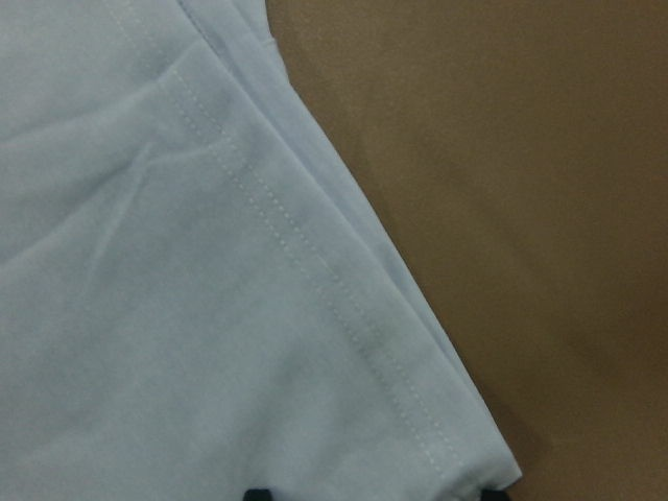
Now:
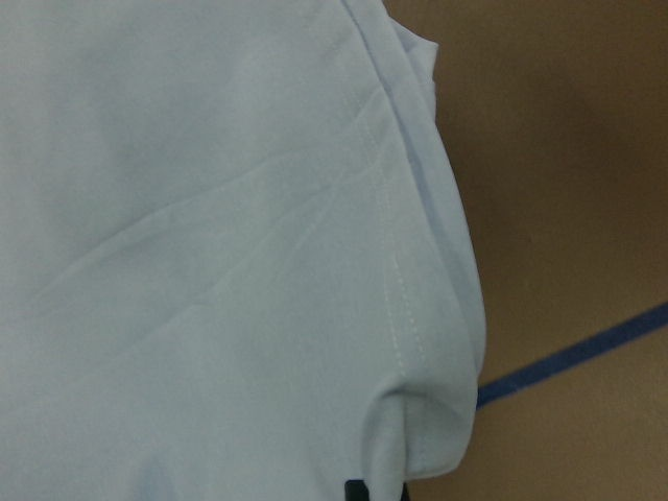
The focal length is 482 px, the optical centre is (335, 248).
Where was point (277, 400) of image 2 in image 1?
out of view
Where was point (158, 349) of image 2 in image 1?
out of view
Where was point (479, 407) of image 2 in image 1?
out of view
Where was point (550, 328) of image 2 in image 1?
out of view
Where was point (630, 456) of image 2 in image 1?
out of view
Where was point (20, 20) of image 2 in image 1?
out of view
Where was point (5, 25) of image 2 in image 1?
out of view
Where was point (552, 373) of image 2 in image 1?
out of view
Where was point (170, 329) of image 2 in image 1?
out of view
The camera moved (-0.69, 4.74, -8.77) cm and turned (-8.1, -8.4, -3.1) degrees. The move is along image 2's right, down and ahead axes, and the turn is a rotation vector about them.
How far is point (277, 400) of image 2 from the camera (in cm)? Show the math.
Same point in image 1: out of view, so can't triangulate
Estimated depth ≈ 23.0 cm
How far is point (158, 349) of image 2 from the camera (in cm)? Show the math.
Same point in image 1: out of view, so can't triangulate
Estimated depth ≈ 25.4 cm
